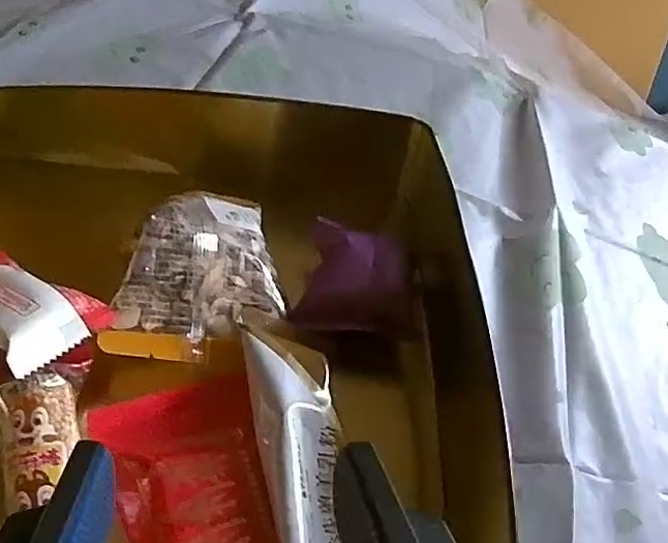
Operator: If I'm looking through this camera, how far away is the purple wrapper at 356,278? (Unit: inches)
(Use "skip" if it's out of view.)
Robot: Estimated at 10 inches.
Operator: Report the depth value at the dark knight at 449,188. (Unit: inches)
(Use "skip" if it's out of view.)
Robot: skip
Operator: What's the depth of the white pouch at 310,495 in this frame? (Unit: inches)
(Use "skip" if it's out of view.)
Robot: 8 inches, roughly.
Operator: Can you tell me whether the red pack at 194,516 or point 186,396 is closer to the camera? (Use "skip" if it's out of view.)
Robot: The red pack at 194,516 is closest.
